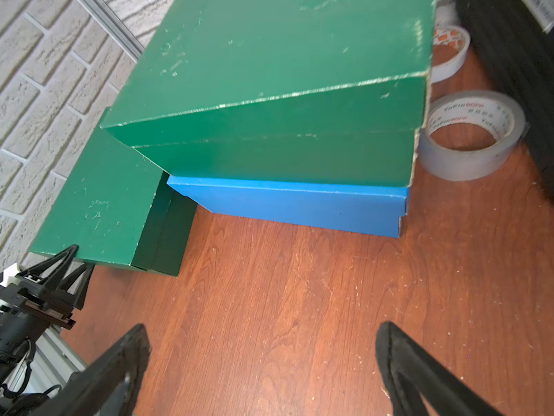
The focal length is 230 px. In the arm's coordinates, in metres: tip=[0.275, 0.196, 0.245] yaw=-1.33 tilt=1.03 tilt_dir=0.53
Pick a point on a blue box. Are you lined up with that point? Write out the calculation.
Blue box: at (367, 210)
Going straight down, the gripper lands at: (352, 343)
Offset right in the image ≈ 0.046 m
Offset up in the image ≈ 0.120 m
Image right, in the arm's axes = (cos(yaw), sin(yaw)) = (cos(-1.33), sin(-1.33)) = (0.238, -0.971)
Image up, in the arm's axes = (-sin(yaw), cos(yaw)) = (0.971, 0.238)
Move = offset right × image right + offset up × image up = 0.046 × (0.238, -0.971) + 0.120 × (0.971, 0.238) = (0.127, -0.016) m
Goal = tip + move = (0.275, 0.196) + (0.127, -0.016) = (0.402, 0.180) m
Distance to move = √(0.127² + (-0.016)²) = 0.128 m
Lined up (within 0.02 m)? 0.128 ≥ 0.02, so no
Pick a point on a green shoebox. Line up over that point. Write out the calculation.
Green shoebox: at (286, 90)
Going straight down, the gripper lands at: (352, 343)
Offset right in the image ≈ 0.012 m, after correcting for the viewing angle (in raw pixels, the point is left of the landing spot)
Offset up in the image ≈ 0.140 m
Image right, in the arm's axes = (cos(yaw), sin(yaw)) = (cos(-1.33), sin(-1.33)) = (0.238, -0.971)
Image up, in the arm's axes = (-sin(yaw), cos(yaw)) = (0.971, 0.238)
Move = offset right × image right + offset up × image up = 0.012 × (0.238, -0.971) + 0.140 × (0.971, 0.238) = (0.139, 0.022) m
Goal = tip + move = (0.275, 0.196) + (0.139, 0.022) = (0.414, 0.218) m
Distance to move = √(0.139² + 0.022²) = 0.141 m
Lined up before moving (within 0.02 m)? 0.141 ≥ 0.02, so no
